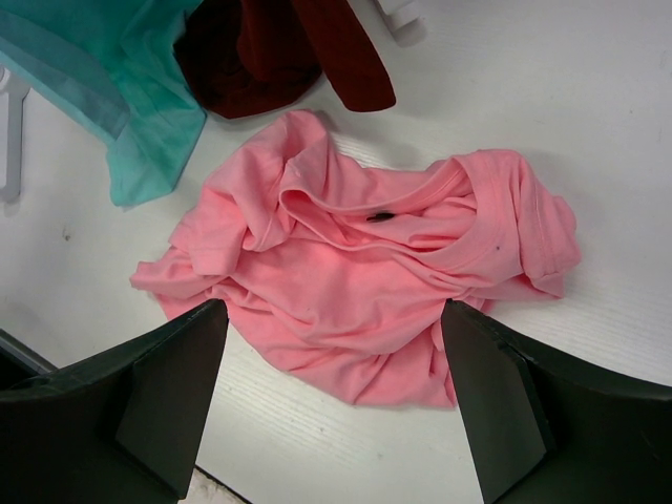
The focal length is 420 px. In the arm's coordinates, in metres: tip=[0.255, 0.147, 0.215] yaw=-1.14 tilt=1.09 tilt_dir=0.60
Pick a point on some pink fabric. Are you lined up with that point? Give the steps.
Pink fabric: at (337, 294)
Where the gripper would land if it went straight down: (408, 323)
Error right in the image ≈ -0.059 m
Error up in the image ≈ 0.025 m
Image right, in the arm's axes = (cos(yaw), sin(yaw)) = (cos(-1.14), sin(-1.14)) = (0.418, -0.909)
Image up, in the arm's axes = (-sin(yaw), cos(yaw)) = (0.909, 0.418)
Move = error right · image right + error up · image up = -0.059 · (0.418, -0.909) + 0.025 · (0.909, 0.418) = (-0.002, 0.064) m
Goal = tip + move = (0.255, 0.147) + (-0.002, 0.064) = (0.253, 0.211) m
Length of the move = √((-0.002)² + 0.064²) = 0.064 m
Lined up (within 0.02 m)? 0.064 ≥ 0.02, so no
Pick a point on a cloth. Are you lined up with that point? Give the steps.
Cloth: at (250, 55)
Where the gripper would land if it went straight down: (408, 323)
Error right in the image ≈ -0.118 m
Error up in the image ≈ 0.229 m
Image right, in the arm's axes = (cos(yaw), sin(yaw)) = (cos(-1.14), sin(-1.14)) = (0.418, -0.909)
Image up, in the arm's axes = (-sin(yaw), cos(yaw)) = (0.909, 0.418)
Move = error right · image right + error up · image up = -0.118 · (0.418, -0.909) + 0.229 · (0.909, 0.418) = (0.159, 0.203) m
Goal = tip + move = (0.255, 0.147) + (0.159, 0.203) = (0.414, 0.350) m
Length of the move = √(0.159² + 0.203²) = 0.258 m
Lined up (within 0.02 m)? 0.258 ≥ 0.02, so no
